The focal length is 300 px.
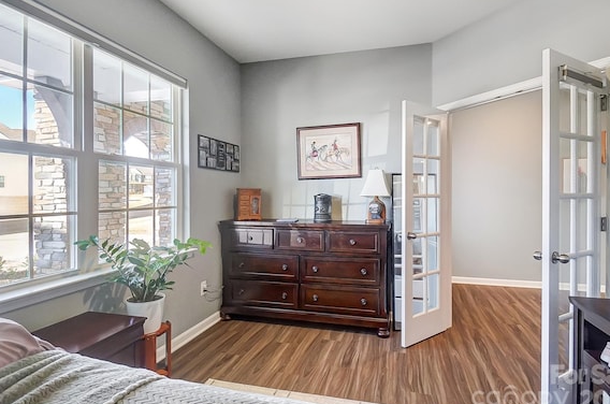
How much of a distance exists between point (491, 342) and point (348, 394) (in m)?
1.40

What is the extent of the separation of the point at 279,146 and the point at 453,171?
2551 mm

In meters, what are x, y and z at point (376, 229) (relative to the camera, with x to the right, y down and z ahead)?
(0.62, 0.24, 2.54)

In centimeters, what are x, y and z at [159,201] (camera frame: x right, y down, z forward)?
(-117, 0, 244)

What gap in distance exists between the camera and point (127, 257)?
6.08ft

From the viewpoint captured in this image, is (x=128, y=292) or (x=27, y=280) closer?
(x=27, y=280)

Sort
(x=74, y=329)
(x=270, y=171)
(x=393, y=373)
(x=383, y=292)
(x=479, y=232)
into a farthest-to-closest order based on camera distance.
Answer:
(x=479, y=232)
(x=270, y=171)
(x=383, y=292)
(x=393, y=373)
(x=74, y=329)

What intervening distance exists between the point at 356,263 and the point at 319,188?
38.3 inches

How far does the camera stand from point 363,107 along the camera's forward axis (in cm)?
309

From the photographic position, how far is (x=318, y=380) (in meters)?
1.98

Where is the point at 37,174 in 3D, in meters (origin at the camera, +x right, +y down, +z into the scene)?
(-1.41, -0.14, 1.63)

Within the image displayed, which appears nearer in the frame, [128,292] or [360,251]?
[128,292]

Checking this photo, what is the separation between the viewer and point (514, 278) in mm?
3848

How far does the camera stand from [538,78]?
1.98 meters

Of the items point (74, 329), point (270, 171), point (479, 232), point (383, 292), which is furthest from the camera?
point (479, 232)

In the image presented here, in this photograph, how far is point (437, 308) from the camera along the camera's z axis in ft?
8.51

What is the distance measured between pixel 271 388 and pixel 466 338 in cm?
169

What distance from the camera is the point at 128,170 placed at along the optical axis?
215cm

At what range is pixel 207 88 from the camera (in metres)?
2.87

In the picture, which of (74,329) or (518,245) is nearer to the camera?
(74,329)

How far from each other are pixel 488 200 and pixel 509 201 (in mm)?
251

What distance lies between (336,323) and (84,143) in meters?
2.32

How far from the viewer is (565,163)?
169 centimetres
